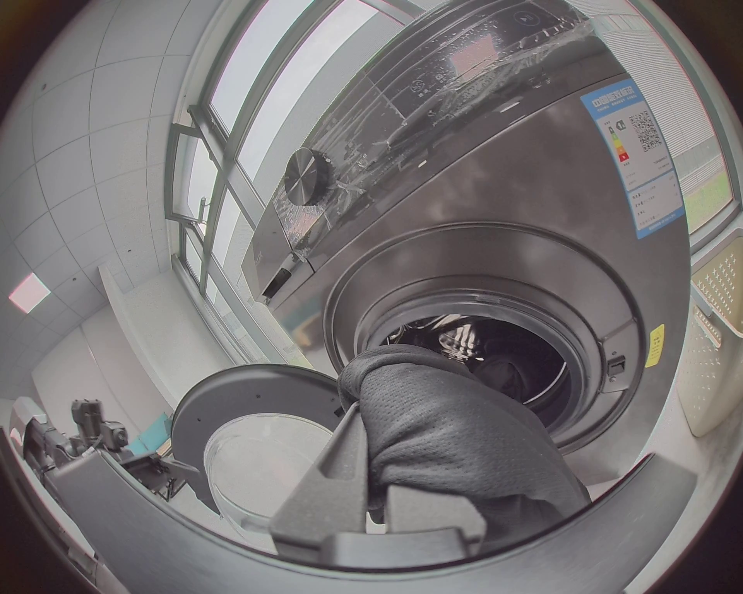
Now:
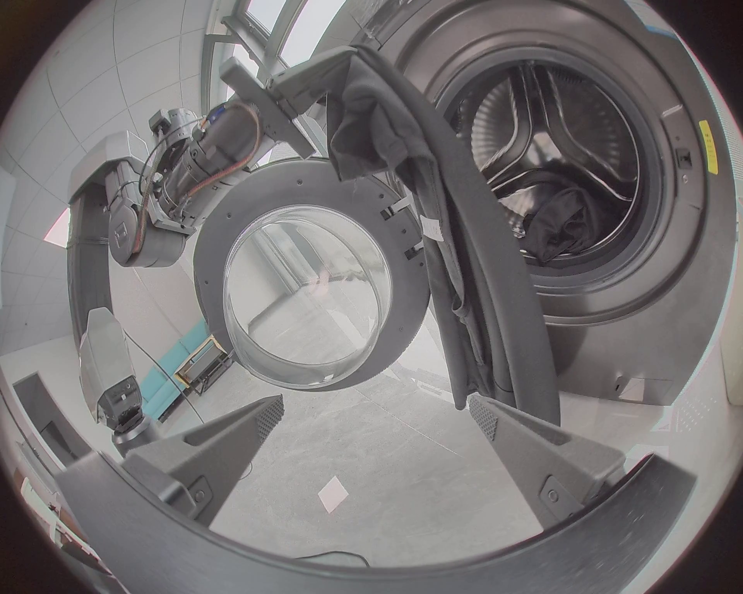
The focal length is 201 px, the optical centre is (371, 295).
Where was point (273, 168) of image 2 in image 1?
[232, 382]
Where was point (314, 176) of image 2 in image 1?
[271, 391]
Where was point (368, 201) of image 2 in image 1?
[321, 404]
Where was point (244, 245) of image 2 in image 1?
[218, 443]
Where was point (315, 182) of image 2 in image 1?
[272, 396]
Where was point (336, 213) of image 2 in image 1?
[295, 418]
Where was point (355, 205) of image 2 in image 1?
[310, 410]
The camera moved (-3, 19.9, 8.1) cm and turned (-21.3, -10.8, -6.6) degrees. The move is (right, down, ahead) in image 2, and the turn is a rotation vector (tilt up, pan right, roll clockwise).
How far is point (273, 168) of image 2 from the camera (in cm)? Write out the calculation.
Same point in image 1: (232, 382)
Lens distortion: too large to triangulate
Depth ≈ 25.7 cm
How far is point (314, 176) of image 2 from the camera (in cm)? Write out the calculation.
Same point in image 1: (271, 391)
Lens distortion: too large to triangulate
Depth ≈ 27.0 cm
